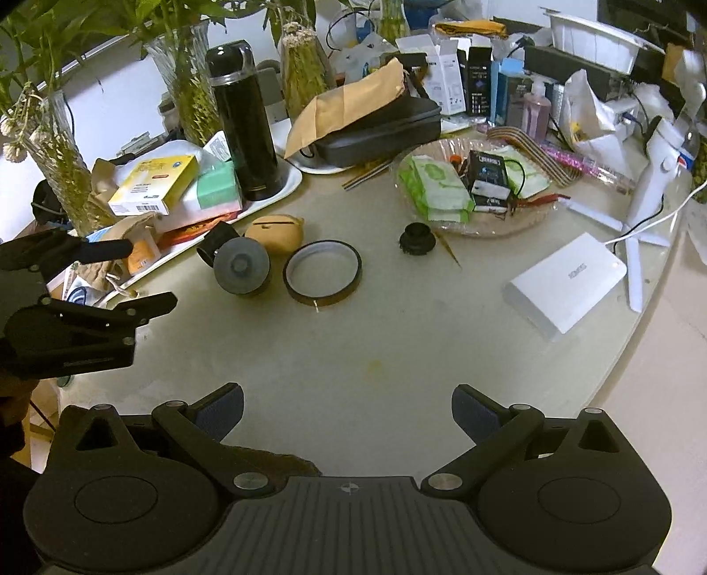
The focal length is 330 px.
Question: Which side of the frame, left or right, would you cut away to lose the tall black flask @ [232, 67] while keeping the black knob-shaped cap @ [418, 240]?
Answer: Left

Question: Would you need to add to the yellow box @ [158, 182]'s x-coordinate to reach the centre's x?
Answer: Yes

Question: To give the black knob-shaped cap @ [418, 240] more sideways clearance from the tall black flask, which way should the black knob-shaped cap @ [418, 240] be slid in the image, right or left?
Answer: Right

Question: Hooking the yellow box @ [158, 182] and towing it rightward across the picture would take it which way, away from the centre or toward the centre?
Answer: Toward the centre

